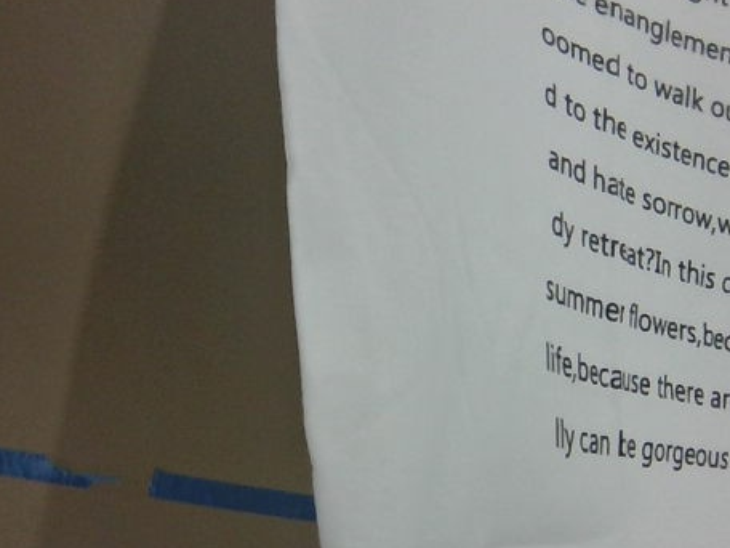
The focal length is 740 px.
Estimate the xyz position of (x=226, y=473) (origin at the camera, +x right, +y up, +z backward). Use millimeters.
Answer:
(-51, -74, -272)

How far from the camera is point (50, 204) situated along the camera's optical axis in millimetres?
254

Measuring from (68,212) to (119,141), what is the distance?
31 millimetres

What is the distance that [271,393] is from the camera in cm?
27.7

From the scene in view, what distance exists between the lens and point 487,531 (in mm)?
226

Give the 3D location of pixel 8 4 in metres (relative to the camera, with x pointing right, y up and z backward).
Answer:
(-0.121, 0.092, -0.250)

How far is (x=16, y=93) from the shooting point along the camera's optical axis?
25.0 cm

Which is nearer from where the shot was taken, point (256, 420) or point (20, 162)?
point (20, 162)

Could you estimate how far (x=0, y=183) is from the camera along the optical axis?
9.79 inches

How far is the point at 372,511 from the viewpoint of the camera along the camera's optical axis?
188mm

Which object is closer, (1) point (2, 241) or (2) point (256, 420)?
(1) point (2, 241)

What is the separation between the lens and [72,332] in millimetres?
255

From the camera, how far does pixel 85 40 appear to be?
25.6 centimetres

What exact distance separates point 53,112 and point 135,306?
0.073m

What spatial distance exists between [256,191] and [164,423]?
0.091m

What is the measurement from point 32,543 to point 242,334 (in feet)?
0.337

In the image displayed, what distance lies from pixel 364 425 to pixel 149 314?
10.6 centimetres

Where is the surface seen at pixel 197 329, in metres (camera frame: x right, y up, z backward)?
(-0.061, -0.020, -0.269)

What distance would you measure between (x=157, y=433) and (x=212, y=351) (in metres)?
0.035

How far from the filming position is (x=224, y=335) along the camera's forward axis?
271 millimetres
